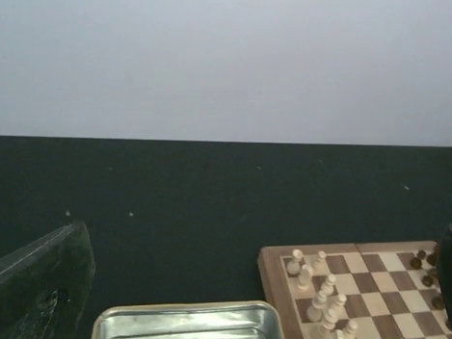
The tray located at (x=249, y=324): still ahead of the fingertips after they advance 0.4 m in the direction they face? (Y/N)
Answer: N
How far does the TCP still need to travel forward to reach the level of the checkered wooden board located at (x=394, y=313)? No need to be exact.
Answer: Roughly 24 cm ahead of the tips.
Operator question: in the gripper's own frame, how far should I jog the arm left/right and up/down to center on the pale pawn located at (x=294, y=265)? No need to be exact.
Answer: To line the gripper up with the pale pawn located at (x=294, y=265) in its own frame, it should move 3 cm to the right and 31 cm down.
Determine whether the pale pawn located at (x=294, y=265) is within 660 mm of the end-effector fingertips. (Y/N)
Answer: Y
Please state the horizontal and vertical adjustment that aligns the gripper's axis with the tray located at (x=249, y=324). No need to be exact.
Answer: To line the gripper up with the tray located at (x=249, y=324) in its own frame, it should move 2 cm to the left and 31 cm down.
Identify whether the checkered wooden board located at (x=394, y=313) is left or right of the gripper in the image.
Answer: Easy: right.
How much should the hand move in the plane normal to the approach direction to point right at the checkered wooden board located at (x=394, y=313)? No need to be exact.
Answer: Go 16 cm to the right and 34 cm down.
